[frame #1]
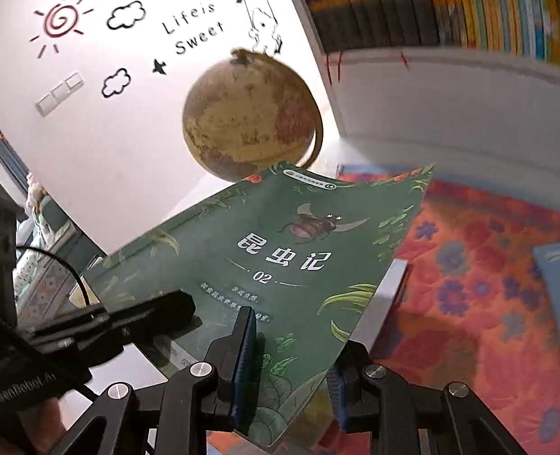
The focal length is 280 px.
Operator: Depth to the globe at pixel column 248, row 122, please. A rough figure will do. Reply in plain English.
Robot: Estimated at 296 millimetres.
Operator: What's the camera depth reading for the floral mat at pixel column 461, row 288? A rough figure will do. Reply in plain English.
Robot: 247 millimetres.
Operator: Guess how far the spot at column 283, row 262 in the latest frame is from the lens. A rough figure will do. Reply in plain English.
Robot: 168 millimetres or so.
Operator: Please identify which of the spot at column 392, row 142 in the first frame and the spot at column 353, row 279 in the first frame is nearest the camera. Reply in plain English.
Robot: The spot at column 353, row 279 in the first frame is closest.
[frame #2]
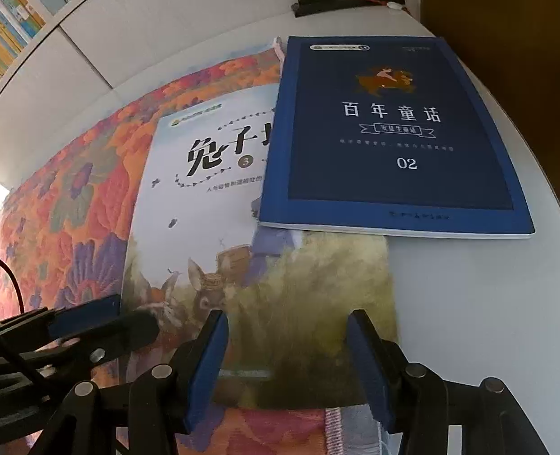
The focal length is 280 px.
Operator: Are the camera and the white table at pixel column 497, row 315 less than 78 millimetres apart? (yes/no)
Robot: no
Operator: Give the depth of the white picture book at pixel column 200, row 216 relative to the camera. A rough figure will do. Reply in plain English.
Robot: Estimated at 166 millimetres.
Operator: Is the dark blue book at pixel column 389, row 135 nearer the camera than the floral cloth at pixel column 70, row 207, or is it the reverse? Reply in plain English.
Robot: The dark blue book is the nearer one.
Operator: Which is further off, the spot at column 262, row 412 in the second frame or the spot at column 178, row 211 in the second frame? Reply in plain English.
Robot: The spot at column 178, row 211 in the second frame is deeper.
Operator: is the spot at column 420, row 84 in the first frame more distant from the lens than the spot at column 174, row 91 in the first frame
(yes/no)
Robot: no
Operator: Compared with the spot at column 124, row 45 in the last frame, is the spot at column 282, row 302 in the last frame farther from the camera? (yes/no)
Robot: no
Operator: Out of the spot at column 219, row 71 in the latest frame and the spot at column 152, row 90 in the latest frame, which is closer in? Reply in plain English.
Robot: the spot at column 219, row 71 in the latest frame
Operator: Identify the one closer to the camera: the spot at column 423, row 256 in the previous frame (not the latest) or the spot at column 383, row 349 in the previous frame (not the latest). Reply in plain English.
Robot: It looks like the spot at column 383, row 349 in the previous frame (not the latest) is nearer.
